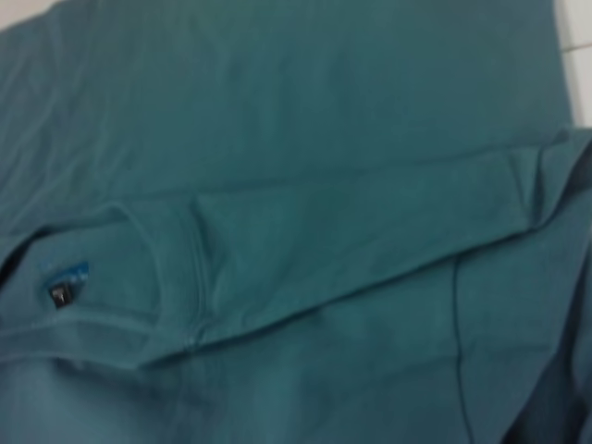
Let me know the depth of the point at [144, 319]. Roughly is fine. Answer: The depth is 31 cm.
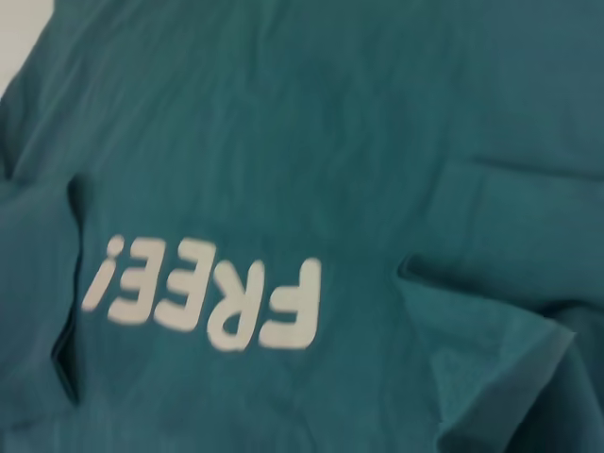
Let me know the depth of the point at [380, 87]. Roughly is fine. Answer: The depth is 32 cm.
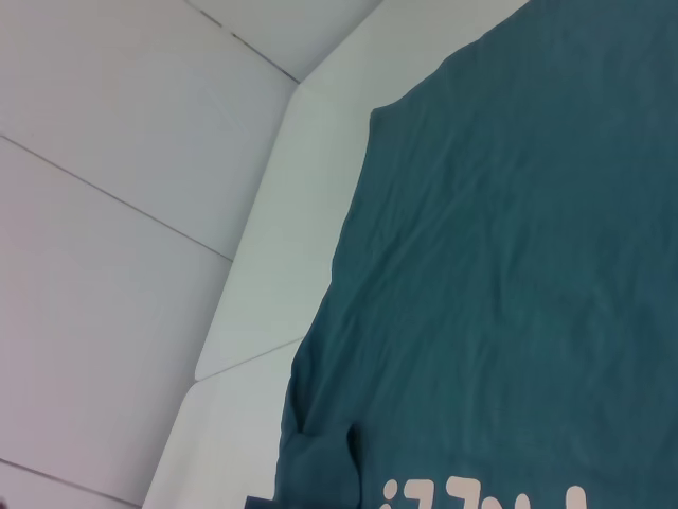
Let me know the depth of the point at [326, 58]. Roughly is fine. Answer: The depth is 116 cm.
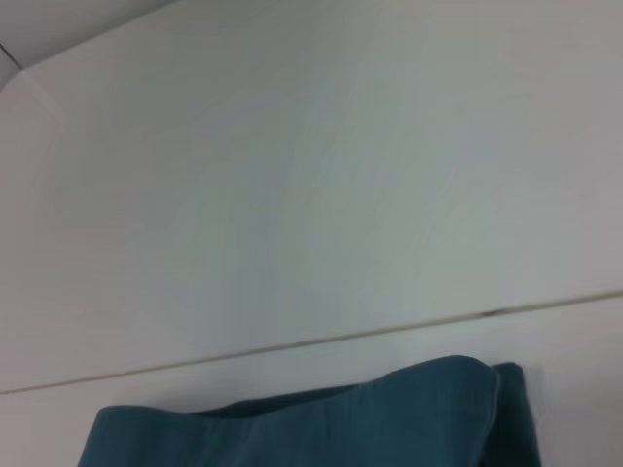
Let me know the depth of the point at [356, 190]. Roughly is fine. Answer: The depth is 43 cm.
